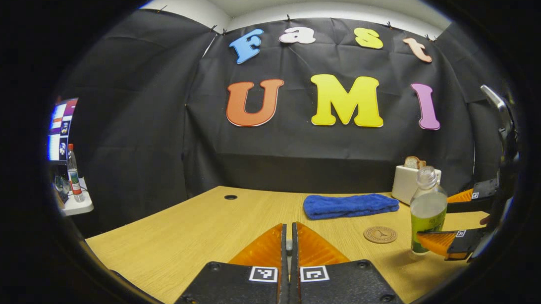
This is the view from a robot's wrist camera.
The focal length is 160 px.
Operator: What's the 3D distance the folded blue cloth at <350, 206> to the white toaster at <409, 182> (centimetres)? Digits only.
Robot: 25.5
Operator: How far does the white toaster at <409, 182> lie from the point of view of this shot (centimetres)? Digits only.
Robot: 38.1
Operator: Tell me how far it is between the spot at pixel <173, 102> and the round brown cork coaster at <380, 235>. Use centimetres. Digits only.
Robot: 107.5
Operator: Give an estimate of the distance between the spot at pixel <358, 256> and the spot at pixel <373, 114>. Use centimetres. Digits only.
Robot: 62.9
